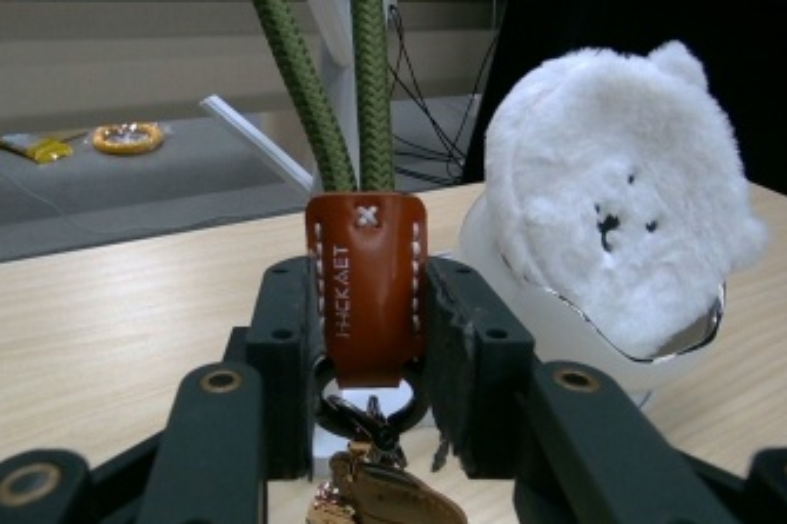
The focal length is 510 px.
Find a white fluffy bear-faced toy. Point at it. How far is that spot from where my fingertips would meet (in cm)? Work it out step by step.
Where the fingertips would meet: at (370, 297), depth: about 11.4 cm
White fluffy bear-faced toy: at (614, 193), depth: about 23.5 cm
Ahead = object depth - fingertip depth = 23.5 - 11.4 = 12.1 cm
Right of the fingertips: about 12.4 cm
Down from the fingertips: about -4.0 cm
Straight-line distance = sqrt(ahead^2 + right^2 + down^2) = sqrt(12.1^2 + 12.4^2 + (-4.0)^2) = 17.8 cm
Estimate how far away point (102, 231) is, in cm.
156.2
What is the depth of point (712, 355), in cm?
33.4
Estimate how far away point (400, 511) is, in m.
0.094
